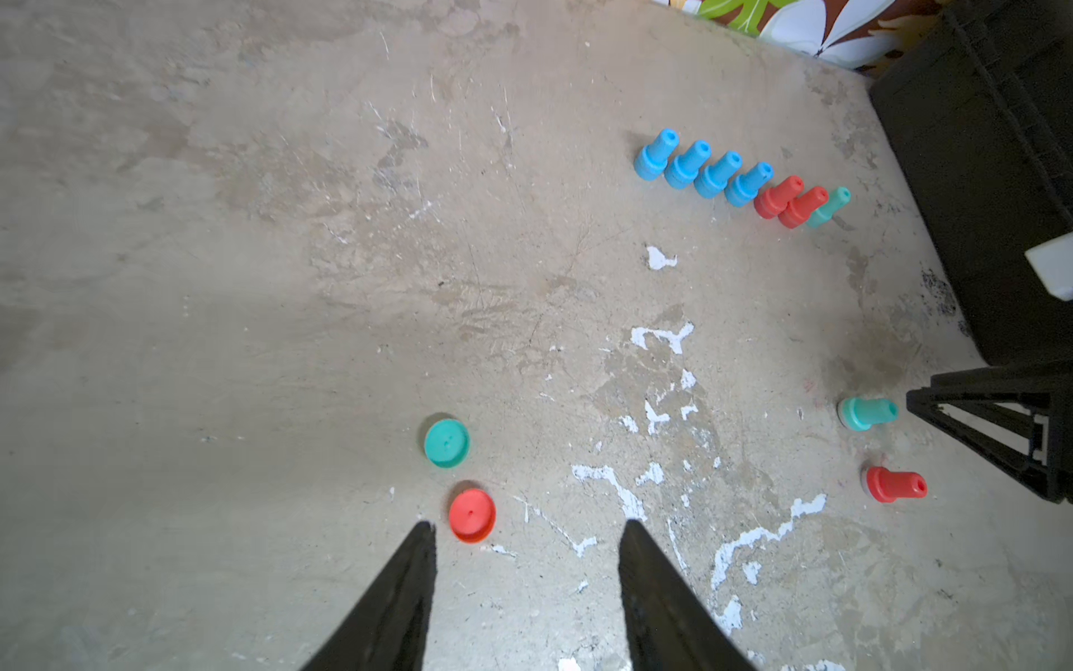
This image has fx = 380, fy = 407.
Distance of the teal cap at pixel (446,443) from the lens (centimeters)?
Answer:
22.3 cm
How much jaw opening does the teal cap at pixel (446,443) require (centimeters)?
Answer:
2.7 cm
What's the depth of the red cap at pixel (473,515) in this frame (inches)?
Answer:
8.5 in
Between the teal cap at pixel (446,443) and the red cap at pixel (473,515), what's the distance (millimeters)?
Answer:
41 mm
